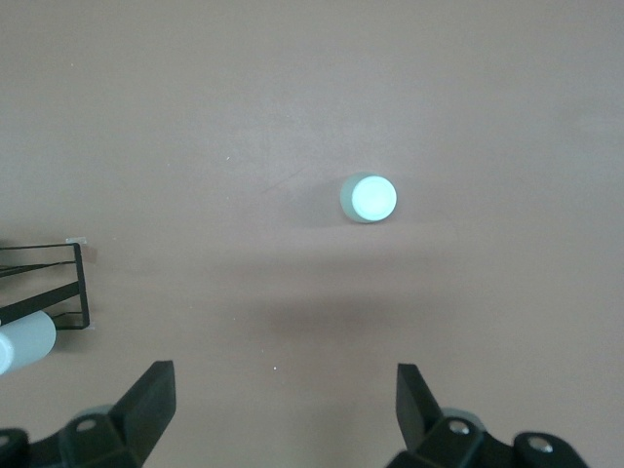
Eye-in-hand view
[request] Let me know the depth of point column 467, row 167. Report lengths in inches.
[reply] 21.7 inches
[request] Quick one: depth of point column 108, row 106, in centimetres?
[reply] 54.1 centimetres
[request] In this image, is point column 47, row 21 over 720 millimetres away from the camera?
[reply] no
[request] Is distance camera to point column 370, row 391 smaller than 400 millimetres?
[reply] no
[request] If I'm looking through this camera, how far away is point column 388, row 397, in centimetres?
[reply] 59.4 centimetres
